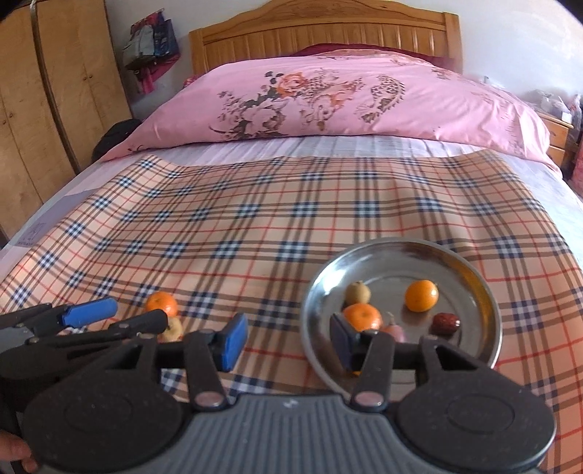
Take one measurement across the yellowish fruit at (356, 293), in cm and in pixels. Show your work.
Real span ~ 2.7 cm
Edge pixels: (345, 295), (370, 291)
Span in the image = sqrt((370 - 345)**2 + (295 - 291)**2) = 25 px
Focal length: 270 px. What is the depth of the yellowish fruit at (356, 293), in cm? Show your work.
Depth = focal length * real span / span in the image = 270 * 2.7 / 25 = 29.2 cm
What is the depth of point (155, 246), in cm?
43.4
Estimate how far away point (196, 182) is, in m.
0.606
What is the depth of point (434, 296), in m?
0.254
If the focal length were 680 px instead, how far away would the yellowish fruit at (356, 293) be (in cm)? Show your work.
Depth = focal length * real span / span in the image = 680 * 2.7 / 25 = 73.4 cm
